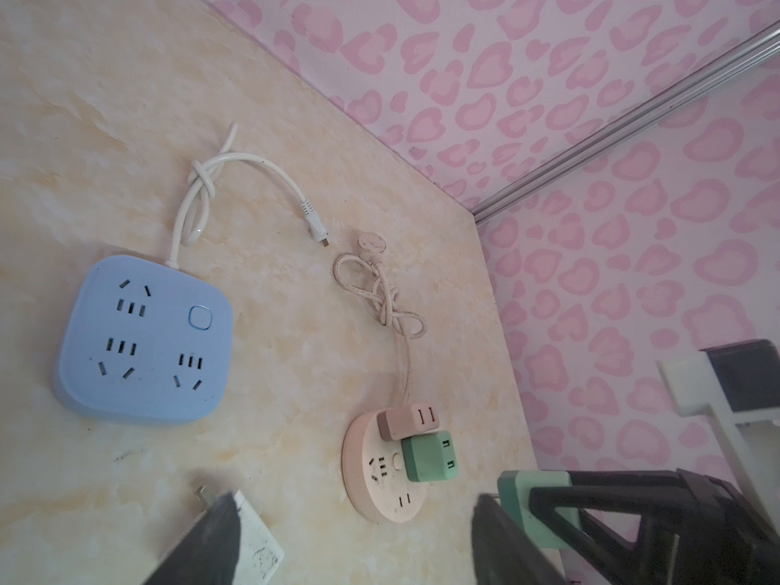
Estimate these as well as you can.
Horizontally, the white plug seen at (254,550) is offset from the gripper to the left.
